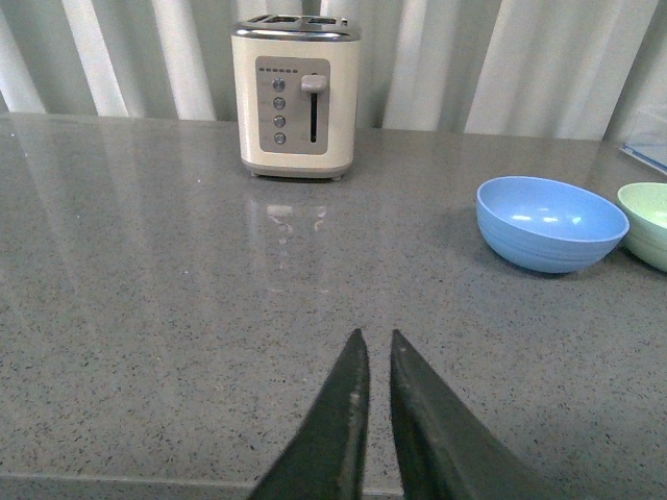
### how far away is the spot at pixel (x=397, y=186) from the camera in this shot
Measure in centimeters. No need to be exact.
Depth: 56cm.

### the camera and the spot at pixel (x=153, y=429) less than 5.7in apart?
No.

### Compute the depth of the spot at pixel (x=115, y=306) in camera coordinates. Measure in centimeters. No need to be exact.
33cm, roughly.

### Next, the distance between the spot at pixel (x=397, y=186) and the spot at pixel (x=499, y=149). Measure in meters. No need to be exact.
I'd say 0.28m.

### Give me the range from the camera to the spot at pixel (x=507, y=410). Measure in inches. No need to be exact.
Roughly 10in from the viewpoint.

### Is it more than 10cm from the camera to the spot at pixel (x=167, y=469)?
Yes.

